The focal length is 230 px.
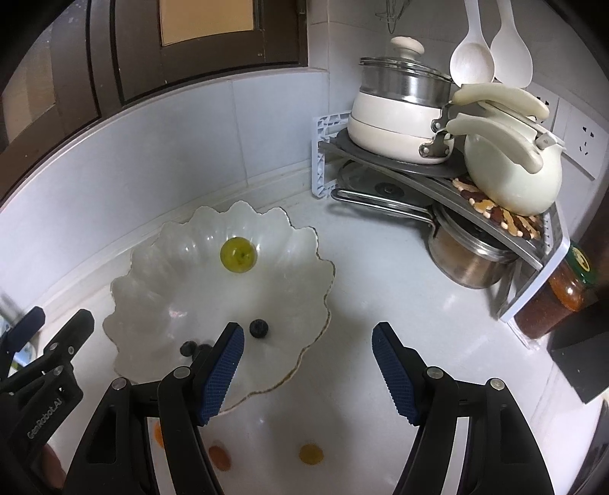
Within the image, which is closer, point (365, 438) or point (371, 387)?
point (365, 438)

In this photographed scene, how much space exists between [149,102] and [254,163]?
0.222 m

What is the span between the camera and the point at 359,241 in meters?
0.371

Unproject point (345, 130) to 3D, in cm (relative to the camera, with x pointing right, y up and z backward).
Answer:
(6.5, 23.2, -36.3)

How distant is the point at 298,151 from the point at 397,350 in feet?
1.388

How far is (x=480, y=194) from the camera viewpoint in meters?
0.239

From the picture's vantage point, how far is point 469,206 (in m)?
0.230

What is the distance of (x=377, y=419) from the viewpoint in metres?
0.195

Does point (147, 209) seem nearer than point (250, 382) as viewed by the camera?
No

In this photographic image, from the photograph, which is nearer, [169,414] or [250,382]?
[169,414]

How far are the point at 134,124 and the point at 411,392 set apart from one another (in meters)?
0.398

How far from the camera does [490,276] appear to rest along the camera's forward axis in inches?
10.66

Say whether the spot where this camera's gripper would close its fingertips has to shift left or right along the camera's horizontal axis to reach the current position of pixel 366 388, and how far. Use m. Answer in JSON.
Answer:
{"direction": "right", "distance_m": 0.062}

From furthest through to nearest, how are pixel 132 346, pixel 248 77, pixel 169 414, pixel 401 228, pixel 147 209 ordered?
pixel 401 228
pixel 147 209
pixel 248 77
pixel 132 346
pixel 169 414

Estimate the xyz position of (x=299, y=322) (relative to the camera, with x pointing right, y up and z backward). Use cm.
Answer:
(-0.9, -6.6, -24.9)

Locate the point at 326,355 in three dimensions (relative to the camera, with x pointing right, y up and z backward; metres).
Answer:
(0.020, -0.106, -0.249)

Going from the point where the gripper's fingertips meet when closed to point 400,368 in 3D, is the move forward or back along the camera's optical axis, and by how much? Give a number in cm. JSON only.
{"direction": "back", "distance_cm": 5.3}

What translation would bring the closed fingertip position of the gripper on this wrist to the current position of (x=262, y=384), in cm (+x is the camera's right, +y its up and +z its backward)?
(-4.0, -7.1, -5.3)

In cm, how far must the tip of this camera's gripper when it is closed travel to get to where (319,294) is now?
11.6

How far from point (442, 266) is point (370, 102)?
0.261m

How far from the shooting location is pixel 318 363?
244mm

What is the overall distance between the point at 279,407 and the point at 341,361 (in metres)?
0.086

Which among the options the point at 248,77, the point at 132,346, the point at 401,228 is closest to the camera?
the point at 132,346

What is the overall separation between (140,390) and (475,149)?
0.367 metres

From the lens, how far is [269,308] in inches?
11.08

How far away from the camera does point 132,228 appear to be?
0.314m

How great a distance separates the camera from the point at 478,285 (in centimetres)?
29.0
